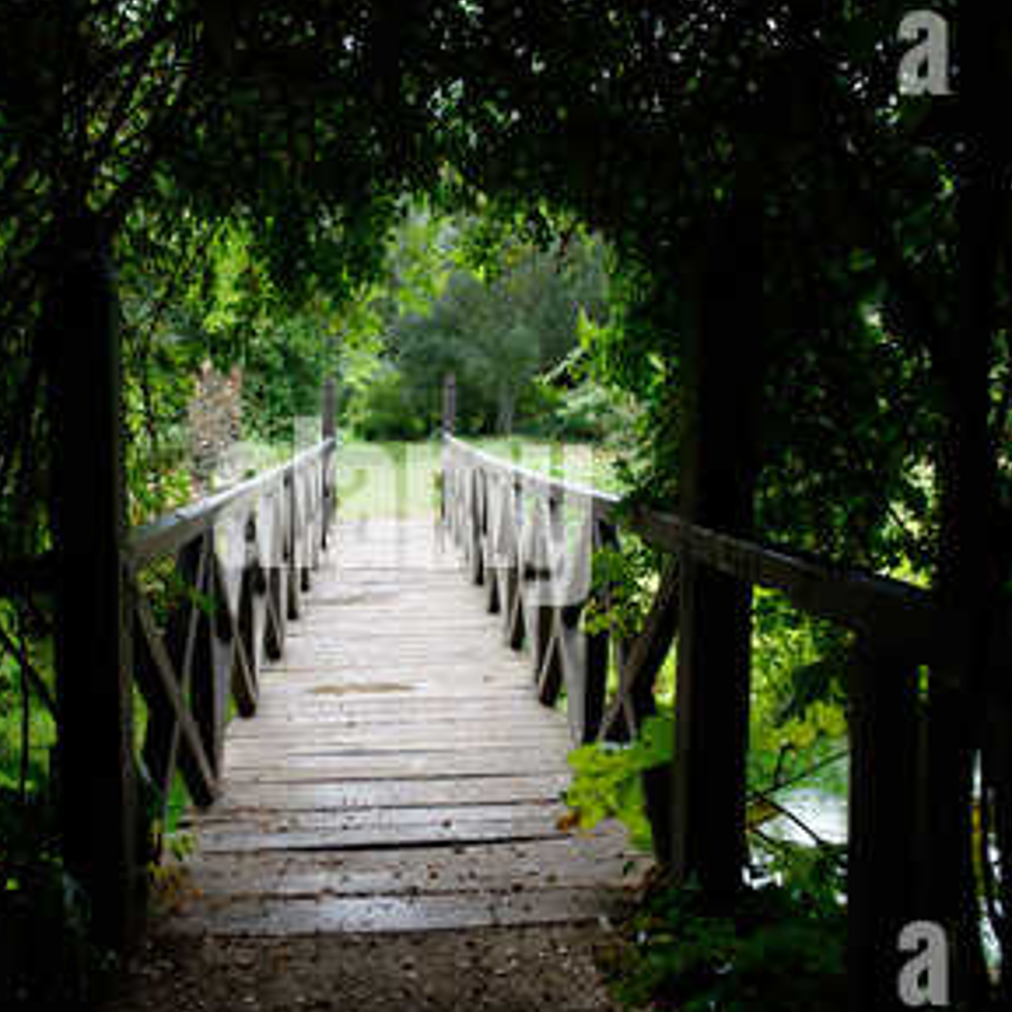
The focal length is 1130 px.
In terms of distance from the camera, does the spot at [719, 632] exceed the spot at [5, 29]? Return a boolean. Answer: true
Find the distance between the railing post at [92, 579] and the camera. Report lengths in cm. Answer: 313 cm
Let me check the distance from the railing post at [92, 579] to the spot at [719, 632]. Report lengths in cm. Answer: 181 cm
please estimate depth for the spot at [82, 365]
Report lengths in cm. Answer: 304 cm
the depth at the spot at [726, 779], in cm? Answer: 335 cm
